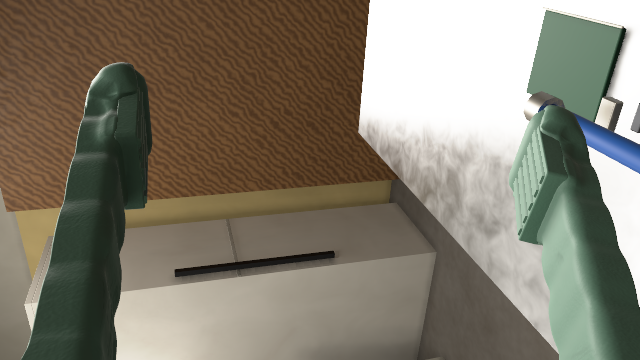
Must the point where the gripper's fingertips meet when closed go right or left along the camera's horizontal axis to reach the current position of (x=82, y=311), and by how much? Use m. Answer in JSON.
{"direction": "left", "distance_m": 0.047}

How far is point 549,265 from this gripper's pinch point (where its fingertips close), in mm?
80

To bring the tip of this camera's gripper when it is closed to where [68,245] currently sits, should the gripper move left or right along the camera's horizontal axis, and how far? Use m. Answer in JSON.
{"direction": "left", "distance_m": 0.055}

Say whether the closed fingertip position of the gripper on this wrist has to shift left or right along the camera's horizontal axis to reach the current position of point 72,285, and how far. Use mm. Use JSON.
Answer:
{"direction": "left", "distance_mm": 50}

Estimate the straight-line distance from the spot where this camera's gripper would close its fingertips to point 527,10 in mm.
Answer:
700

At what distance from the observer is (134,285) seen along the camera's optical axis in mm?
2537

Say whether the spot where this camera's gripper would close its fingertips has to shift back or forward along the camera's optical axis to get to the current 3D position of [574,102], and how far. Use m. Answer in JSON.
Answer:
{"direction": "forward", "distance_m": 0.499}

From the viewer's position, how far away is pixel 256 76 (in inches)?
109.57

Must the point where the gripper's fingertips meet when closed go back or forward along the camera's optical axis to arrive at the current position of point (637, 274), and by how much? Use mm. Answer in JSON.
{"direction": "forward", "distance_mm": 434}

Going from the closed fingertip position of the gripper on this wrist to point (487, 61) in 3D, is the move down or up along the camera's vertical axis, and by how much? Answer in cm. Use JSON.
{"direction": "up", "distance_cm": 18.3}

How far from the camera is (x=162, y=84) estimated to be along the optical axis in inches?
105.05

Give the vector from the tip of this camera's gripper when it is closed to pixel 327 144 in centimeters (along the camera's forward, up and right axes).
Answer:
(291.1, 19.6, 3.9)

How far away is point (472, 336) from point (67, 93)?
240.0cm

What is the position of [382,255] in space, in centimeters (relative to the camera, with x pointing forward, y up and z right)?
(287.4, -42.5, 35.2)

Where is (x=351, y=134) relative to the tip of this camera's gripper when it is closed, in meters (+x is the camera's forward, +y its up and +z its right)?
(2.925, 0.258, 0.185)

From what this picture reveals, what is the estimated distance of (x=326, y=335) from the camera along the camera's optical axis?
2.992 metres

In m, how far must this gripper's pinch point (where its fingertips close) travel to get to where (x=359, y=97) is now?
2.876

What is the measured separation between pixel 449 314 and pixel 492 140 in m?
2.178

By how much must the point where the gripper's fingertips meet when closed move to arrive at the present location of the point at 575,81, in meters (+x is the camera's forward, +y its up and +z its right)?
(0.495, 0.111, 0.329)

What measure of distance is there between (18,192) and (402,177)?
91.97 inches
